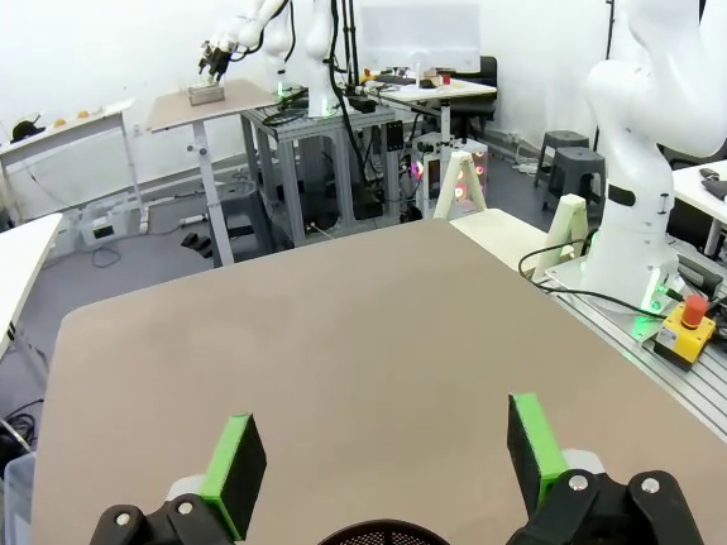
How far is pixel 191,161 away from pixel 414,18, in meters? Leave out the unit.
2.36

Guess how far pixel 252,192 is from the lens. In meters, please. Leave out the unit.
2.23

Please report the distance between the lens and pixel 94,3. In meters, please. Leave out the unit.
2.62

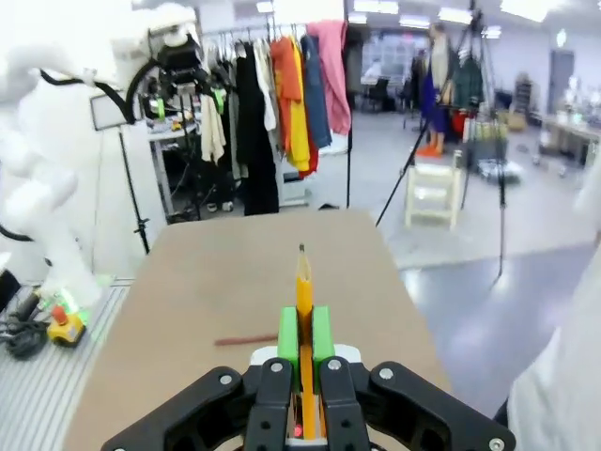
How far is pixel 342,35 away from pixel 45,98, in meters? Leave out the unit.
1.58

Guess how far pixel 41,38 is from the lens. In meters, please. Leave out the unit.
0.49

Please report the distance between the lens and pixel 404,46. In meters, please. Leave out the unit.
5.23

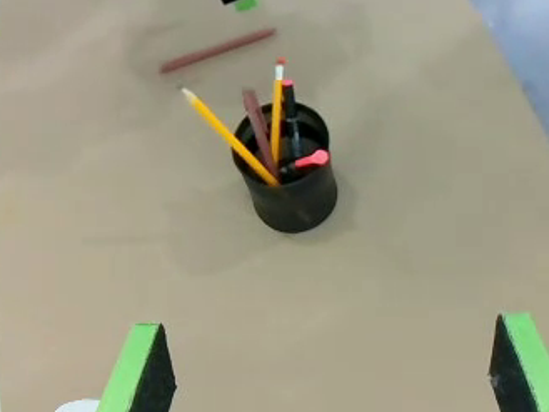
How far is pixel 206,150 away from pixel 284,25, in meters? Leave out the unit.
0.18

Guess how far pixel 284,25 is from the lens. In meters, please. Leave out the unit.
0.68

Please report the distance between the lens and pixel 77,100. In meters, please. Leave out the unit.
0.68

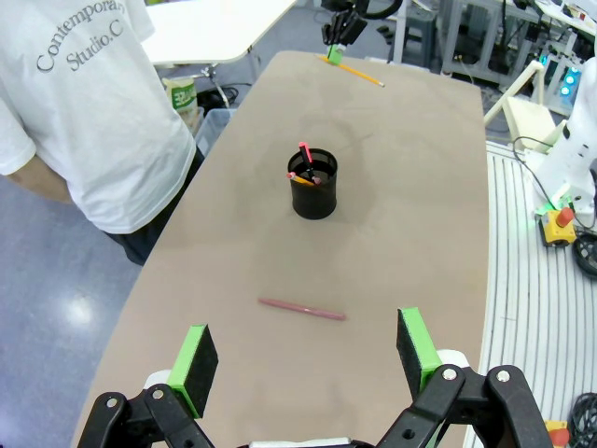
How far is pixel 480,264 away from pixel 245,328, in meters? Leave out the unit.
0.42

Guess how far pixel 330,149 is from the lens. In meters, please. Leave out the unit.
0.70

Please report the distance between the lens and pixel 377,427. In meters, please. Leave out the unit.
0.43

